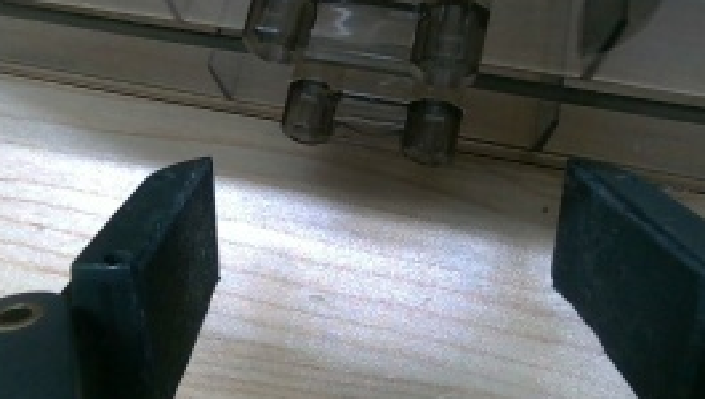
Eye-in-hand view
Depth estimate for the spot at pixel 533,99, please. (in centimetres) 10 cm
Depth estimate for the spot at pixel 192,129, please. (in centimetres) 14 cm
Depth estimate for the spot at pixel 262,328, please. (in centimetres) 13 cm
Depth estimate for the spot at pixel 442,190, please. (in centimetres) 13 cm
